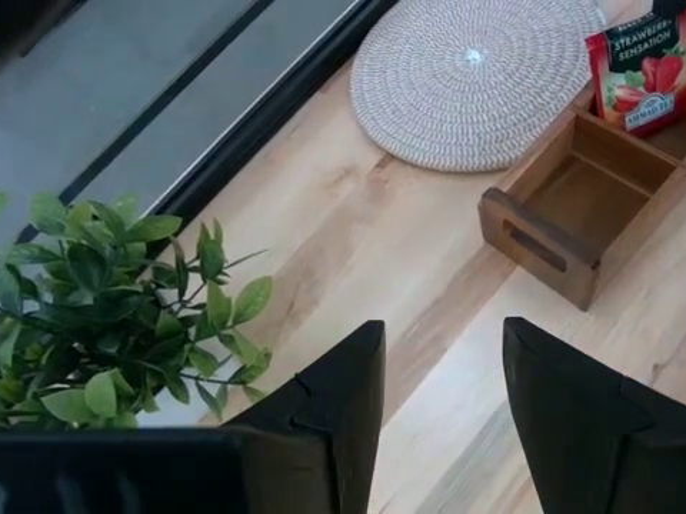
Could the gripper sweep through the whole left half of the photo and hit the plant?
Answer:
yes
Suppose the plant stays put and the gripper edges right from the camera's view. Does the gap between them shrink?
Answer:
no
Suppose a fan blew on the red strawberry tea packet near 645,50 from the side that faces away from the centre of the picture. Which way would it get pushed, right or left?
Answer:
left
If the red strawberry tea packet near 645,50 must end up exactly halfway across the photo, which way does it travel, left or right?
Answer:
left
